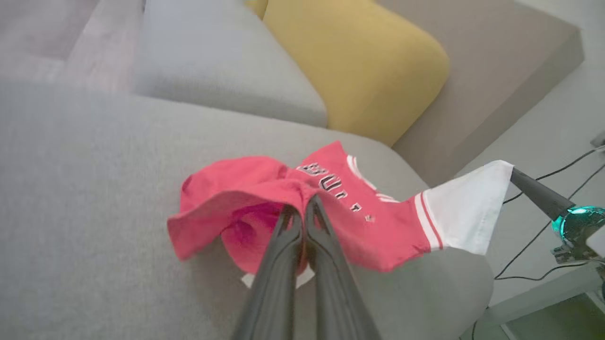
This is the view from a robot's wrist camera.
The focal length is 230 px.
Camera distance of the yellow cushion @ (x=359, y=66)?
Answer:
792 millimeters
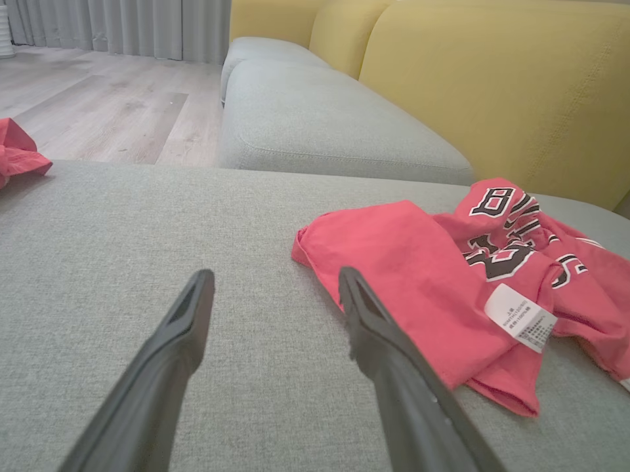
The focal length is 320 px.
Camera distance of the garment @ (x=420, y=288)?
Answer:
255 millimeters
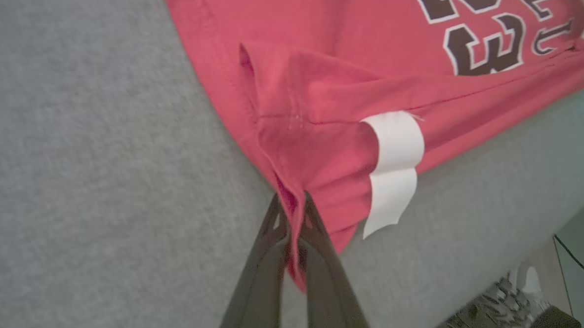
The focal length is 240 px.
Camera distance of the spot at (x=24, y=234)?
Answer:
85 millimeters
